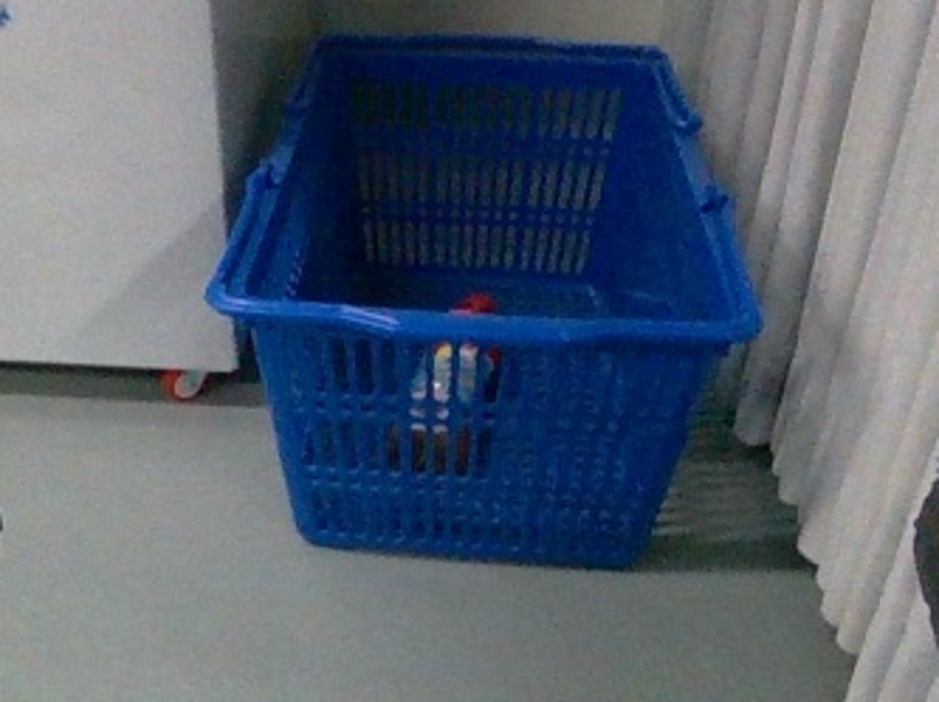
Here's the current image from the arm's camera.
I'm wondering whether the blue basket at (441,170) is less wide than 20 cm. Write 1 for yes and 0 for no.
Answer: 0
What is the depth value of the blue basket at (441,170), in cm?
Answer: 106.3 cm, roughly.
